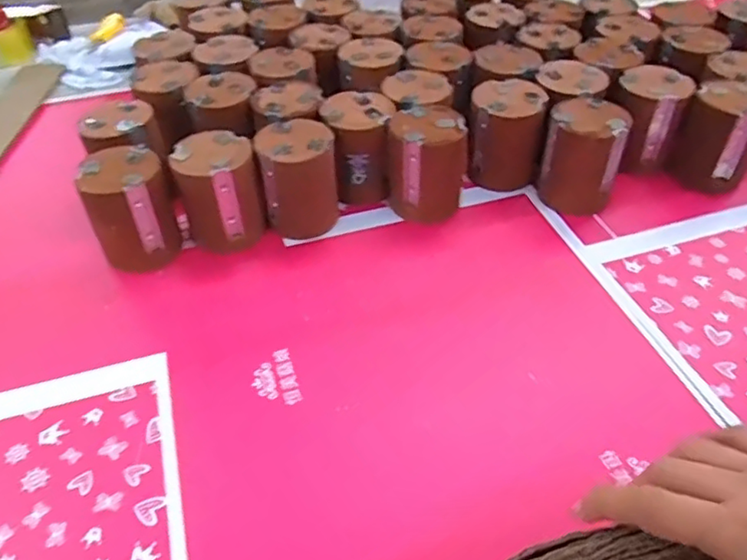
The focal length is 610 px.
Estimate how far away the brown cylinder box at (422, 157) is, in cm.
66.5
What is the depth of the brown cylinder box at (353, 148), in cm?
68.6
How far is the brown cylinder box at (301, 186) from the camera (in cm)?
63.7
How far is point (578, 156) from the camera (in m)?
0.63
